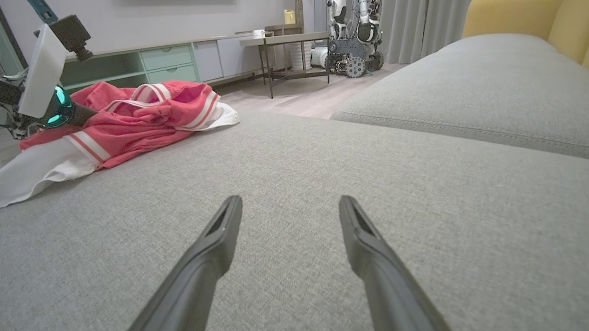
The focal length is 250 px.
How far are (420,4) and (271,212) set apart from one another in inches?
145.61

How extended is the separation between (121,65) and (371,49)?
2399 millimetres

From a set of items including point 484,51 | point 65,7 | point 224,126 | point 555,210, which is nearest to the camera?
point 555,210

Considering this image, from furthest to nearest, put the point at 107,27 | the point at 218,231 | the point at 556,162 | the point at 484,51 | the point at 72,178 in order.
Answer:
1. the point at 107,27
2. the point at 484,51
3. the point at 72,178
4. the point at 556,162
5. the point at 218,231

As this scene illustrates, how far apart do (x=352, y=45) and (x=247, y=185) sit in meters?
2.937

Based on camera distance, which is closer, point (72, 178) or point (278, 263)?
point (278, 263)

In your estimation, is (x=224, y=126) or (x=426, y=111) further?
(x=426, y=111)

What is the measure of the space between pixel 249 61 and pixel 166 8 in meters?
0.823

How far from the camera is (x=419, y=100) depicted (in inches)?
19.38

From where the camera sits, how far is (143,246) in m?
0.155

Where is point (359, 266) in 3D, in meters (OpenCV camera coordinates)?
(0.022, 0.034, 0.081)

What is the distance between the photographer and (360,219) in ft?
0.303

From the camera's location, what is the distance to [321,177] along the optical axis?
0.203 metres

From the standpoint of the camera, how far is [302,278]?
0.398 feet

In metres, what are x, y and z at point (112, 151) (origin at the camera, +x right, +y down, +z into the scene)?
(-0.210, -0.016, 0.278)

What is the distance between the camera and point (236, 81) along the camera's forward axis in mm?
2916

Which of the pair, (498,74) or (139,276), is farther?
(498,74)

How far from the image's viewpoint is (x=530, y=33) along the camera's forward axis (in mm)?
1888

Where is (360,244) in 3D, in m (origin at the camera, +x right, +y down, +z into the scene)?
(0.021, 0.026, 0.080)

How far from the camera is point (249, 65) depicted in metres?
2.558

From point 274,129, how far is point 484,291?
0.891 feet

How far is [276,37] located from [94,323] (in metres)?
2.205

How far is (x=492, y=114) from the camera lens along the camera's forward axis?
41.5 cm
